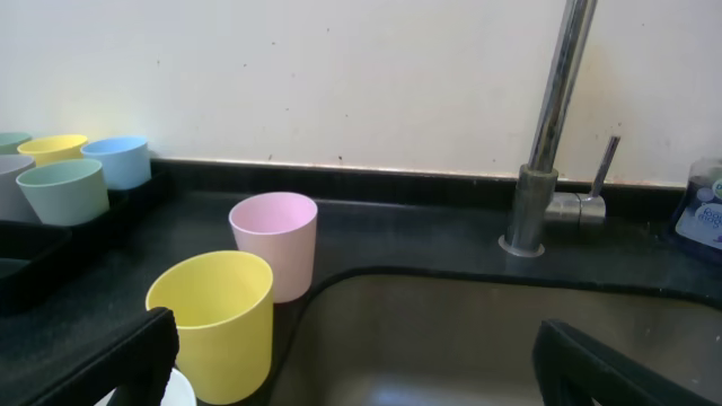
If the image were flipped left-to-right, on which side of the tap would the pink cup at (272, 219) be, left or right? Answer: right
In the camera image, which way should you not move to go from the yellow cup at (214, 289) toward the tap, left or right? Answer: left
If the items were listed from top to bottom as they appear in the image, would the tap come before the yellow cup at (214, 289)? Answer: yes
